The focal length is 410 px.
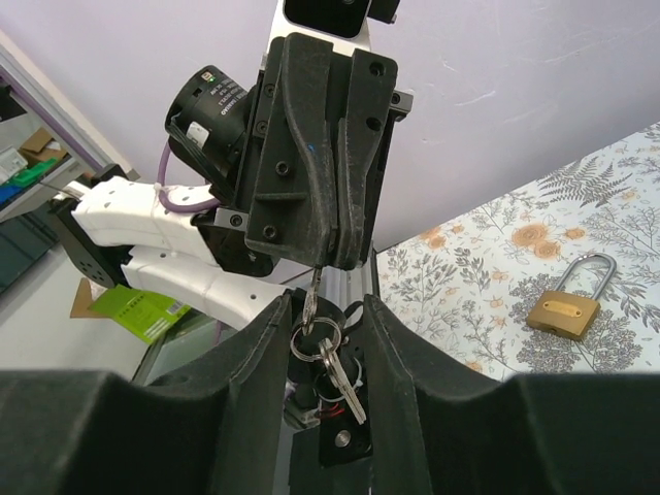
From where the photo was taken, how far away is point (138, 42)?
0.577 metres

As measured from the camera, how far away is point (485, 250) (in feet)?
1.865

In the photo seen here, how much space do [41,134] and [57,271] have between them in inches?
49.36

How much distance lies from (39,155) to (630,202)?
133.70 inches

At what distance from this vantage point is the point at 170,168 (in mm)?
669

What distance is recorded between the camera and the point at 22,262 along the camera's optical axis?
2185 millimetres

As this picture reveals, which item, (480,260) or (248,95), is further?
(480,260)

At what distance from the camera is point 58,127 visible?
0.627m

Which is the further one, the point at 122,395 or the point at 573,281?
the point at 573,281

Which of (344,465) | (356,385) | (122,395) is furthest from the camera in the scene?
(356,385)

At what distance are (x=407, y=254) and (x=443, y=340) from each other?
20.3 cm

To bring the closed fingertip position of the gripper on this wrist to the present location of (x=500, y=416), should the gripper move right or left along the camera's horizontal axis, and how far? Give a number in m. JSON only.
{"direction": "right", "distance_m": 0.016}

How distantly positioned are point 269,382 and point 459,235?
57.7cm

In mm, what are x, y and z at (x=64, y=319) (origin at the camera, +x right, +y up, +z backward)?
(-1445, -365, -2179)

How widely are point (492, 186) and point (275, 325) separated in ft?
2.153

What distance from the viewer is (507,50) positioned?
1.867 ft

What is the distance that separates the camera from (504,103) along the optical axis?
24.01 inches

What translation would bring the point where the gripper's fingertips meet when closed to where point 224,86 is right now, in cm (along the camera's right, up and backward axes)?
(-6.7, 12.6, -11.0)

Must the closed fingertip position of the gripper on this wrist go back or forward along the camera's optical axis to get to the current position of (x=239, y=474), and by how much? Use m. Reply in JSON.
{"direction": "back", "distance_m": 0.081}

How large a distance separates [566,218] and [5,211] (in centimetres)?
107.7

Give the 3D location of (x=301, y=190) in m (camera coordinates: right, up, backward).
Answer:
(-0.012, 0.026, -0.171)

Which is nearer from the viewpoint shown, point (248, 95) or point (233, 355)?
point (233, 355)

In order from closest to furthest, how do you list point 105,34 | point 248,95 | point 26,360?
1. point 248,95
2. point 105,34
3. point 26,360

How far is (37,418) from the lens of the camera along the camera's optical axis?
0.032 metres

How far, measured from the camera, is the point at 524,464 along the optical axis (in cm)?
3.1

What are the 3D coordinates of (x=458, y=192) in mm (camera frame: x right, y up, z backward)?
(219, 102, -694)

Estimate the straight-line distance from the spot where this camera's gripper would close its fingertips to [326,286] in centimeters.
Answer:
55.2
